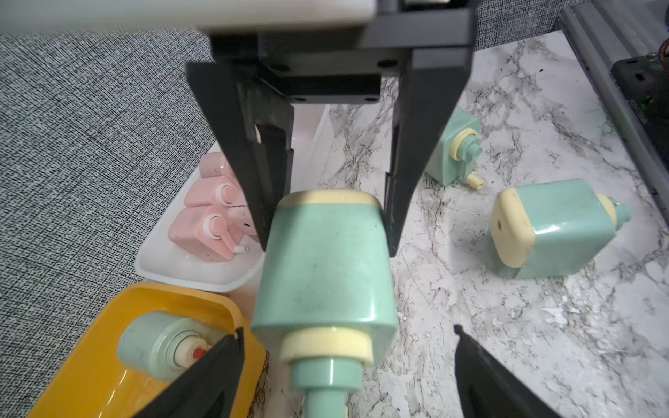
From the fingertips, the distance to the mint green sharpener at column 458, row 150 comes to 25 cm.
